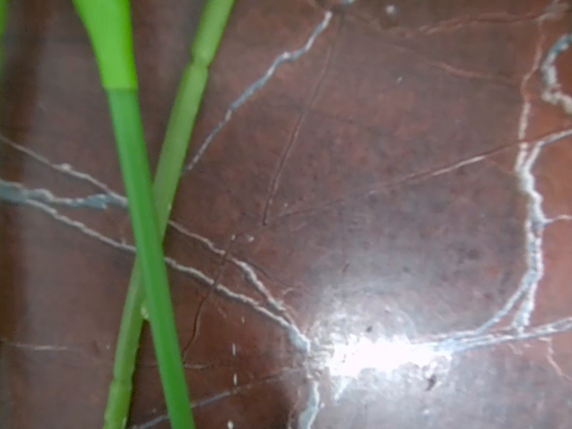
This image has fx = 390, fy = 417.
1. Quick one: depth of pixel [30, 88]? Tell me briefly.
The camera is separated from pixel [30, 88] by 2.9 inches.
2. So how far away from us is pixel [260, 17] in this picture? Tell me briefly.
Pixel [260, 17] has a depth from the camera of 3.1 inches.
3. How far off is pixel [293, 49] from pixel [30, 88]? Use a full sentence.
Measured point to point, pixel [30, 88] and pixel [293, 49] are 2.1 inches apart.
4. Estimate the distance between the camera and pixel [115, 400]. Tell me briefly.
Pixel [115, 400] appears at a camera distance of 3.4 inches.
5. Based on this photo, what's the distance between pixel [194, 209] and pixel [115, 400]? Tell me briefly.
The 3D distance between pixel [194, 209] and pixel [115, 400] comes to 1.9 inches.
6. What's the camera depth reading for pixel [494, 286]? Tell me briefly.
The distance between the lens and pixel [494, 286] is 3.9 inches.
